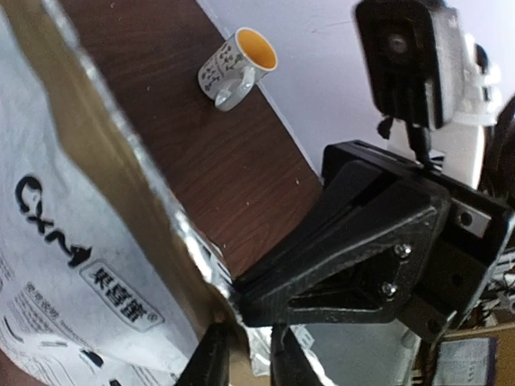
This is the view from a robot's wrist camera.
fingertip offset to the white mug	3.9 cm left, 5.6 cm up, 42.8 cm forward
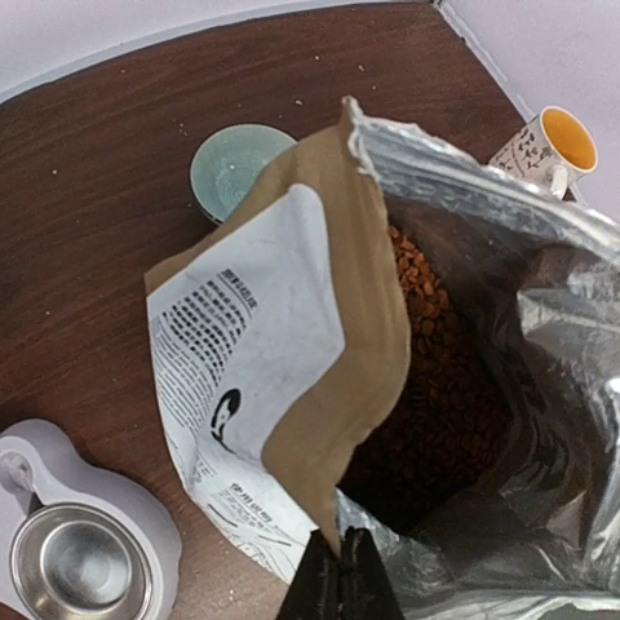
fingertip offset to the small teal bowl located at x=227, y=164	10.4 cm left, 6.5 cm up, 33.9 cm forward
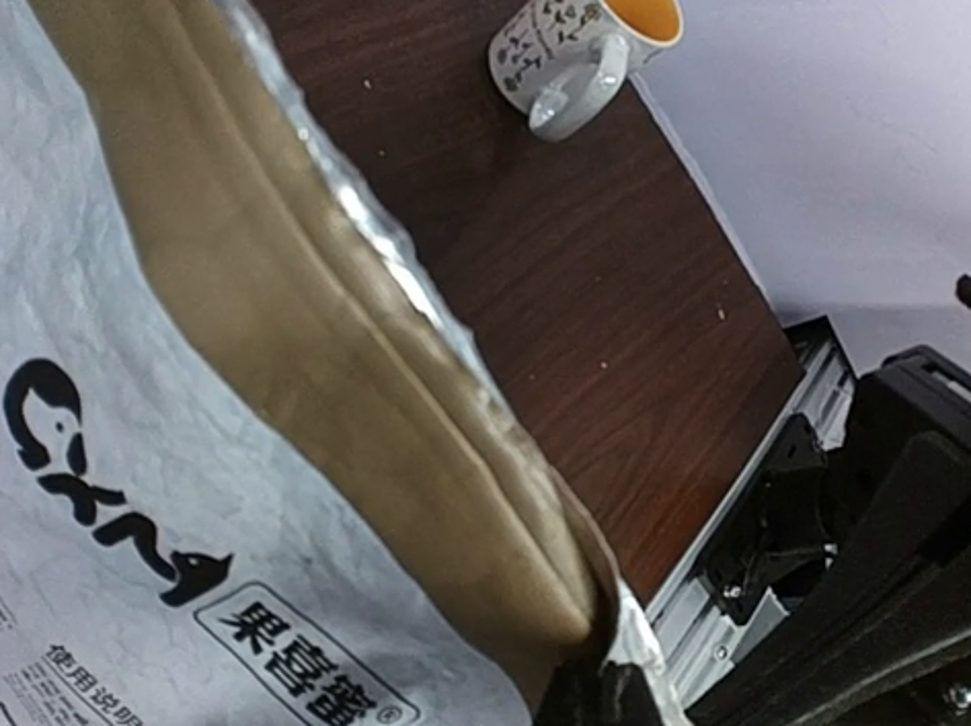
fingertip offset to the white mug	0.5 cm right, 10.5 cm up, 37.5 cm forward
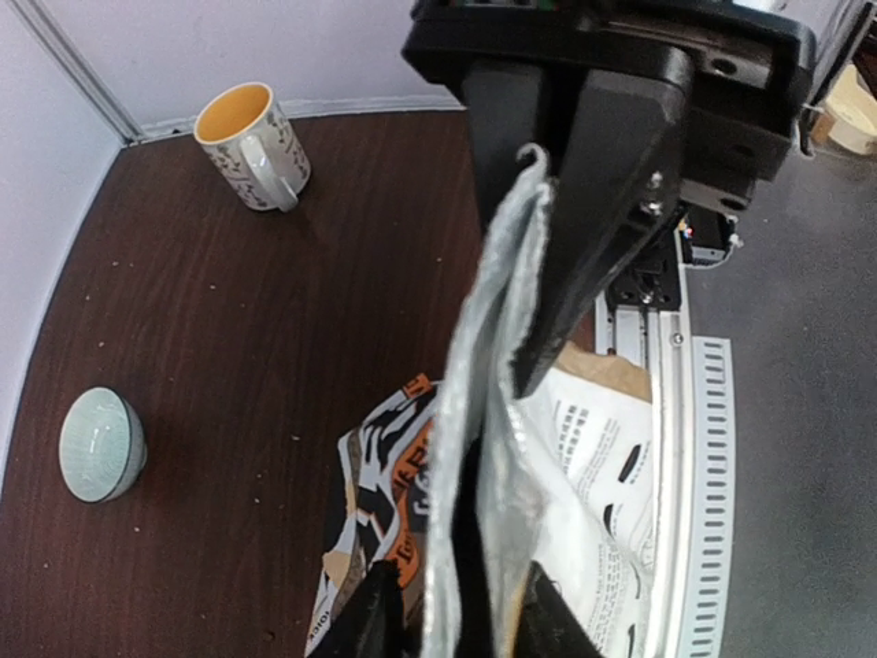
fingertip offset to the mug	19.1 cm left, 11.1 cm up, 34.2 cm forward
